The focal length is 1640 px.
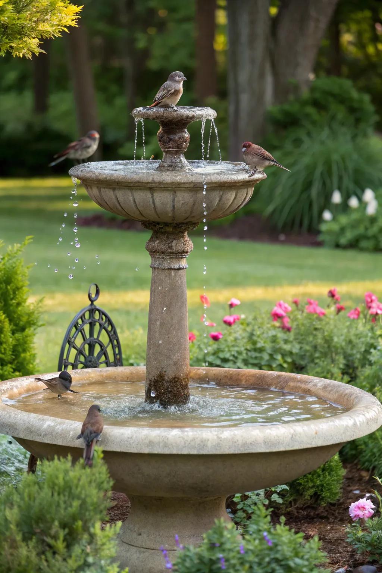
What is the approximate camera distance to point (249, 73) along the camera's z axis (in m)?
35.5

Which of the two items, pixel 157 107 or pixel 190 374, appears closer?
pixel 157 107

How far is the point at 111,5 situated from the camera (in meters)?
73.1

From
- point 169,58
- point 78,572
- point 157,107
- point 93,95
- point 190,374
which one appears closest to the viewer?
point 78,572

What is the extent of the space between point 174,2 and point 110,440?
56602 mm

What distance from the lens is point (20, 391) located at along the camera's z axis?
382 inches

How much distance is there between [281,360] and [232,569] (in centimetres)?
693

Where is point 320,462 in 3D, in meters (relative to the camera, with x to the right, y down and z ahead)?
(0.65, 0.88, 8.21)

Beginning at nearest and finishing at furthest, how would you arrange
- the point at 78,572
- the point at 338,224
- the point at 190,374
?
the point at 78,572 < the point at 190,374 < the point at 338,224

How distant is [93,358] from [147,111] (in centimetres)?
322

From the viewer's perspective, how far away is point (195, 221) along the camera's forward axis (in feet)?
29.5

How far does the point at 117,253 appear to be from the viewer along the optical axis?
31094 millimetres

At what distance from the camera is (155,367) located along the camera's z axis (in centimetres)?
931

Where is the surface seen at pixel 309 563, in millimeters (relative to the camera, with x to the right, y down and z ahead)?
(467, 1095, 6488)

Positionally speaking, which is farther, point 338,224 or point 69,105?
point 69,105

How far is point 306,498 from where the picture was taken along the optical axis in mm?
10734

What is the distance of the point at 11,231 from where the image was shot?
118 feet

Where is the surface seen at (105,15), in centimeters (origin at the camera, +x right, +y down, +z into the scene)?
(-383, -1212, 7362)

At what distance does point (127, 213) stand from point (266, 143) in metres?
27.5

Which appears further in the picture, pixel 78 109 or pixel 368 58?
pixel 368 58

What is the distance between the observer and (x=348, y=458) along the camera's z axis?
472 inches

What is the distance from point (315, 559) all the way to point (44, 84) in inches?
2693

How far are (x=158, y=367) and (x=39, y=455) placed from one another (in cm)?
122
